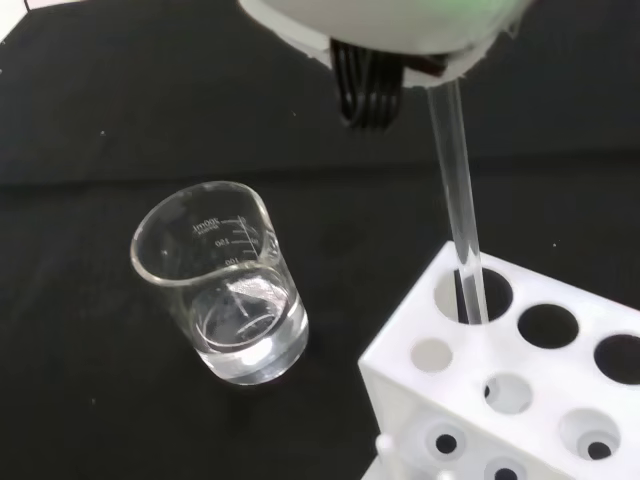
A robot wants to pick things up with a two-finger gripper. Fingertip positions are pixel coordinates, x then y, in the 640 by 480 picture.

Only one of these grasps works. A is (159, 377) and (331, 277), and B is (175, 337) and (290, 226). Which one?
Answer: B

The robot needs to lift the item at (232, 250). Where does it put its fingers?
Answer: [[135, 310], [295, 227]]

